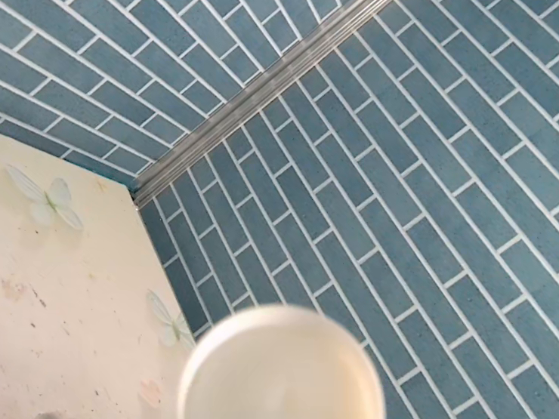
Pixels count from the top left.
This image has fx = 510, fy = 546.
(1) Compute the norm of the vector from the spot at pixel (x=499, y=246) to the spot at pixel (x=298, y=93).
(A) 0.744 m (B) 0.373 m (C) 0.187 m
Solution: B
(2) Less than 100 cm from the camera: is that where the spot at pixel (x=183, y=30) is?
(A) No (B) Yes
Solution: B
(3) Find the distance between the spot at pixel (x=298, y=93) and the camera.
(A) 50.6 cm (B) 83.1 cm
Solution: B
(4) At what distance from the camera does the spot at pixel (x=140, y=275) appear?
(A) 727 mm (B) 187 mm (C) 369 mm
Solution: A
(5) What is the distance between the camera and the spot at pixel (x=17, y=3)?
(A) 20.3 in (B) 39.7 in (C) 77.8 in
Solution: A
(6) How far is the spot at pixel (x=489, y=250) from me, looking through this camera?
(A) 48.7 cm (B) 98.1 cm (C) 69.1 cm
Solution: C
